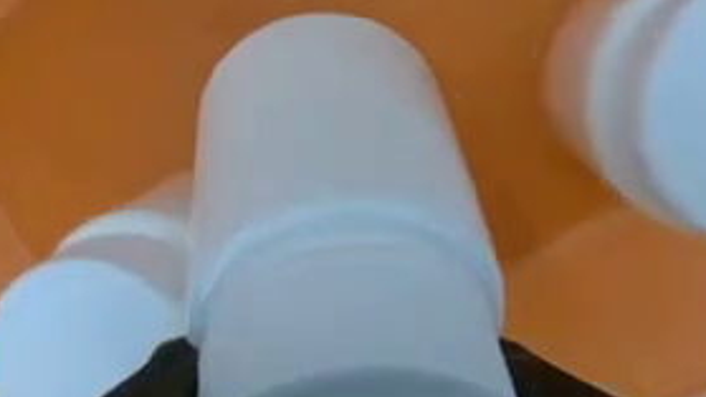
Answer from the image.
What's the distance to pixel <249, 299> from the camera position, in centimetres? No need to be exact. 8 centimetres
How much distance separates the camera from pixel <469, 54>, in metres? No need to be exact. 0.17 metres
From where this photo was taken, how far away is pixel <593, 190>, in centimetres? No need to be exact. 17 centimetres
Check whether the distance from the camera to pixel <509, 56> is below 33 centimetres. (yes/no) yes
